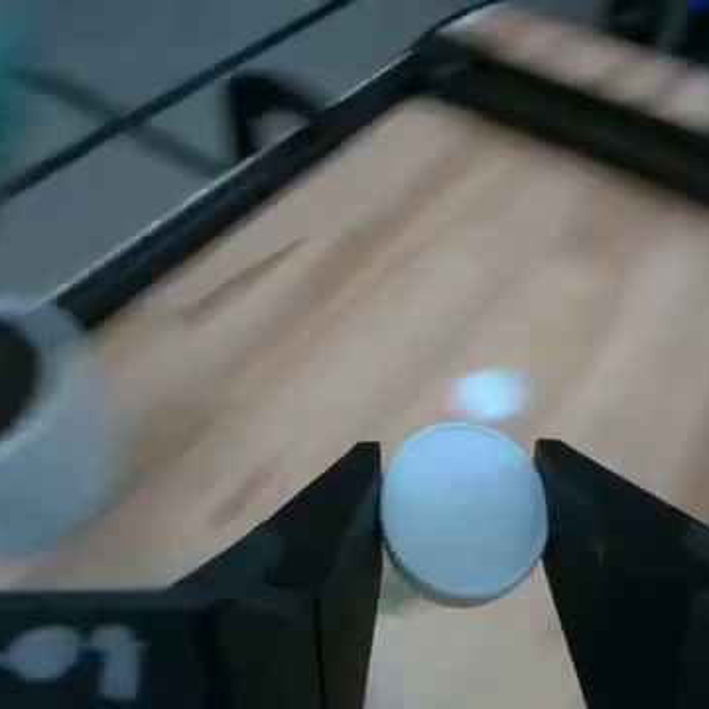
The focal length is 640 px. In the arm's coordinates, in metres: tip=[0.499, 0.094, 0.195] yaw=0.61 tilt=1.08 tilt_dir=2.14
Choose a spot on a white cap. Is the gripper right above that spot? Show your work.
White cap: at (463, 489)
Going straight down, the gripper lands at: (467, 473)
Offset right in the image ≈ -0.002 m
Offset up in the image ≈ -0.010 m
Image right, in the arm's axes = (cos(yaw), sin(yaw)) = (cos(0.61), sin(0.61)) = (0.820, 0.573)
Image up, in the arm's axes = (-sin(yaw), cos(yaw)) = (-0.573, 0.820)
Move = offset right × image right + offset up × image up = -0.002 × (0.820, 0.573) + (-0.010) × (-0.573, 0.820) = (0.004, -0.009) m
Target = tip + move = (0.499, 0.094) + (0.004, -0.009) = (0.503, 0.085) m
Distance to move = √(0.004² + (-0.009)²) = 0.010 m
Lined up (within 0.02 m)? 0.010 < 0.02, so yes
